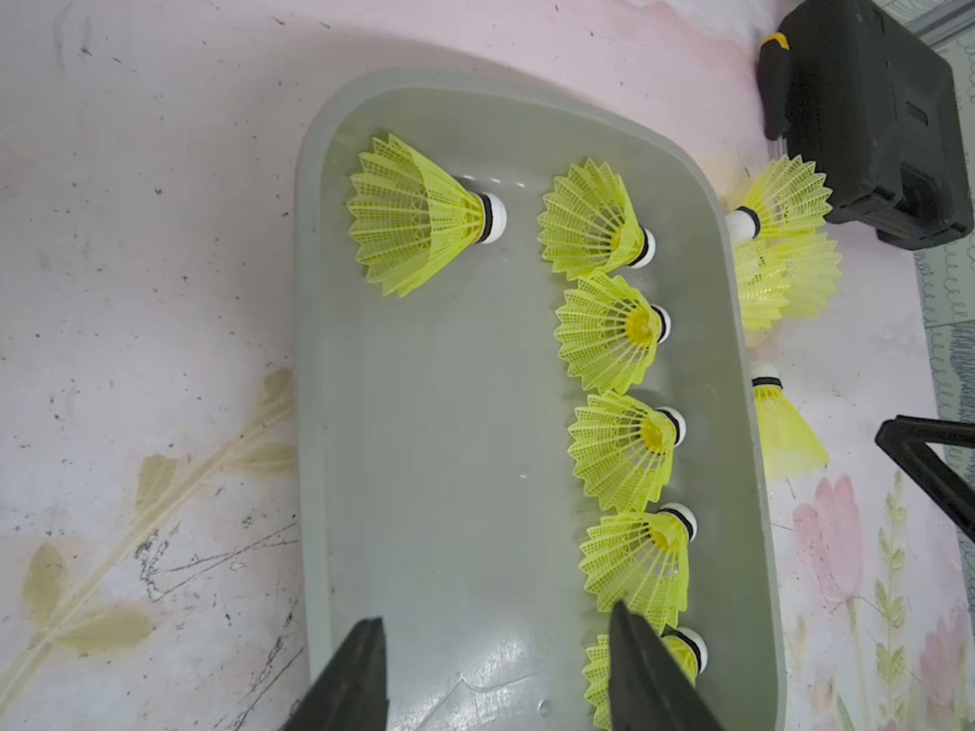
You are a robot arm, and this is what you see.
lens-to-shuttlecock at pixel (420,216) distance (cm): 23.4
the shuttlecock at pixel (420,216) vertical displacement from end effector boresight, wrist camera (cm): up 3.4
the shuttlecock at pixel (420,216) left/right of gripper: left
